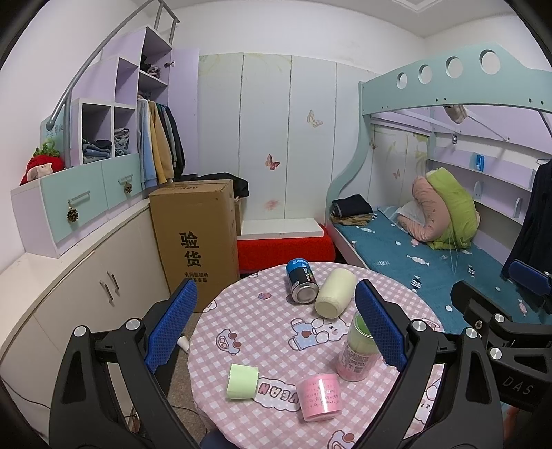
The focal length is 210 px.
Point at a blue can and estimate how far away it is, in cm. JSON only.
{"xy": [302, 280], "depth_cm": 45.9}
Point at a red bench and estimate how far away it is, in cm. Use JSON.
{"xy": [286, 250], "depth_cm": 154.0}
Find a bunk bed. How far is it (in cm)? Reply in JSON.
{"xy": [431, 256], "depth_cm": 113.5}
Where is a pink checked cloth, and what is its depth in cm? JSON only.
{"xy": [276, 332], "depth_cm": 39.1}
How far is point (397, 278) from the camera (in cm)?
96.3
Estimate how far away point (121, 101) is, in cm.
85.4
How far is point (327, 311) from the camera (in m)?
0.41
